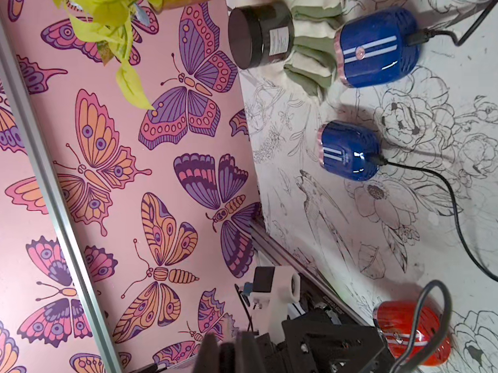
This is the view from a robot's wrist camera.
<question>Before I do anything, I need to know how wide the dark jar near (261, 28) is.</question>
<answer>8.4 cm or so.</answer>
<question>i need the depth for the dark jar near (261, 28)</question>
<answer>It's 37.5 cm away.</answer>
